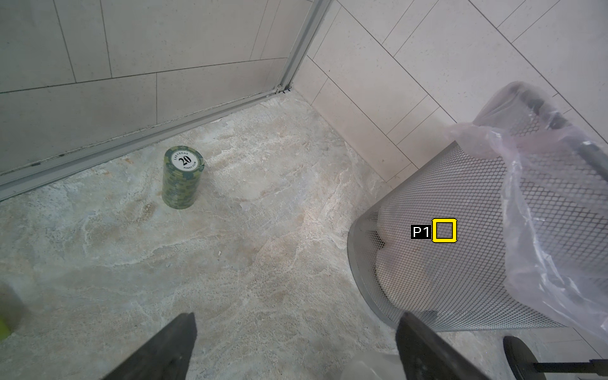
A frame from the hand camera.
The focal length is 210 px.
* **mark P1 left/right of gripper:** Right
